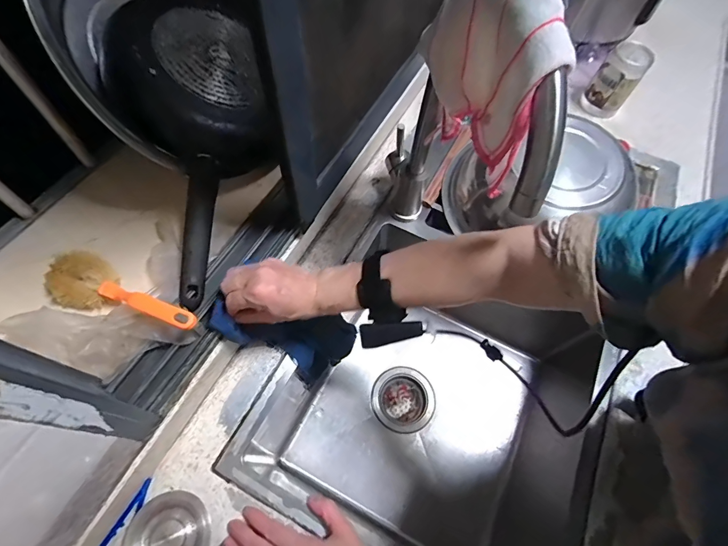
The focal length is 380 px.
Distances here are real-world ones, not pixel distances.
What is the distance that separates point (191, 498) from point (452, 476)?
39.4 centimetres

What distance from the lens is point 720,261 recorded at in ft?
0.699

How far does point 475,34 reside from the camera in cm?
30.9

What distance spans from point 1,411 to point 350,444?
1.610ft

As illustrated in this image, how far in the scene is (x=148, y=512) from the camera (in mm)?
403

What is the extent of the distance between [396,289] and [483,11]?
0.244m

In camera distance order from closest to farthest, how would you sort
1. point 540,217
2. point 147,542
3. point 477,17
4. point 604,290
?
point 604,290, point 477,17, point 147,542, point 540,217

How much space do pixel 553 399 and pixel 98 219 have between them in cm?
77.4

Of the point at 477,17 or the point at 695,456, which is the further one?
the point at 477,17

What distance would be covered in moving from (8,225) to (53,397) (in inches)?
16.28

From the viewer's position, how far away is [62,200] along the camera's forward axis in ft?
1.895

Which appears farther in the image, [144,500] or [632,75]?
[632,75]

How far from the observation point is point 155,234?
54.1 centimetres

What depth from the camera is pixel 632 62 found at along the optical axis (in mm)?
713

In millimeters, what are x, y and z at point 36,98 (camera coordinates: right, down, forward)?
(-419, -223, 490)

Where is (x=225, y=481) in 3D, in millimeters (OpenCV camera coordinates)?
(-156, 236, 434)

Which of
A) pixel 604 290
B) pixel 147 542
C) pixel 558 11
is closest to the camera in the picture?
pixel 558 11

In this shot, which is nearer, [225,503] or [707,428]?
[707,428]

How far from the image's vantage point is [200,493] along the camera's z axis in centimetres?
42.4

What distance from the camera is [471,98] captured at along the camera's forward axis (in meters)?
0.343

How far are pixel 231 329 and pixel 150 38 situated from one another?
1.193 feet

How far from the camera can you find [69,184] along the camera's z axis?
577 millimetres

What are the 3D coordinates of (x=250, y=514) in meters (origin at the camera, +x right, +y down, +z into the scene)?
(-0.123, 0.261, 0.415)
